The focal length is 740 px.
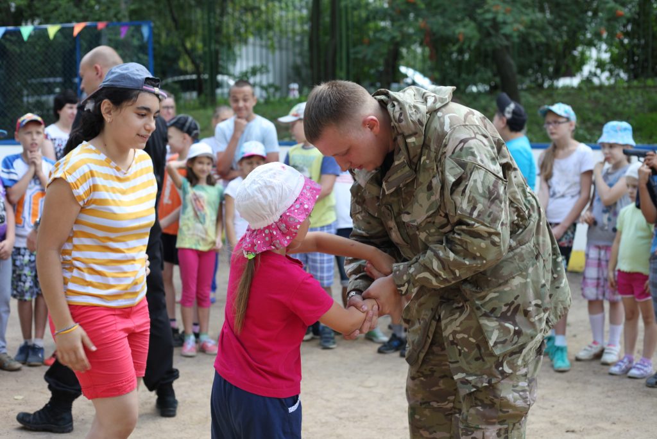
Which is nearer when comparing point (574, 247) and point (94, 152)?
point (94, 152)

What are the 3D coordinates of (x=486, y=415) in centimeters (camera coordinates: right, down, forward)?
(60, 74, 283)

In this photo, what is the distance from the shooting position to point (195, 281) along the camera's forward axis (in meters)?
6.28

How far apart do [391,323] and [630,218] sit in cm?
224

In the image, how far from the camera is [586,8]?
501 inches

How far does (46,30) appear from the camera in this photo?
1088 centimetres

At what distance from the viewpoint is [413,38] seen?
1231cm

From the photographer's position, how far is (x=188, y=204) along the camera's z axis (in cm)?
640

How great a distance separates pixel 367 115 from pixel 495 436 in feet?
4.29

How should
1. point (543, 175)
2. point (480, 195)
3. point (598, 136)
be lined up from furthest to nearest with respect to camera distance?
point (598, 136) > point (543, 175) > point (480, 195)

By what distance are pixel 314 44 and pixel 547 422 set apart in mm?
10743

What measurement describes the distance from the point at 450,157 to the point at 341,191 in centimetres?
425

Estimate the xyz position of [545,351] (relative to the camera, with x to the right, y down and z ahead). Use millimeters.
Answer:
(1807, 1100, 6180)

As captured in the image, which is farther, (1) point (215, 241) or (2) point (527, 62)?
(2) point (527, 62)

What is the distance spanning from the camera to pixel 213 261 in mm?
6480

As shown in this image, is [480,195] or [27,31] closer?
[480,195]

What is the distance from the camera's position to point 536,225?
113 inches

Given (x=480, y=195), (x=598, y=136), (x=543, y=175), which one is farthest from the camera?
(x=598, y=136)

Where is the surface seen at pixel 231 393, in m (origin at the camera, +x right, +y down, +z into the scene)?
(-0.37, 0.66, 2.83)

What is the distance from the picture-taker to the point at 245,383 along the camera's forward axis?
9.16ft

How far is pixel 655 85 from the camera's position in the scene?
12406 mm

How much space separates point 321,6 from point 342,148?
12.7m

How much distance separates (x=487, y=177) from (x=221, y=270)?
775cm
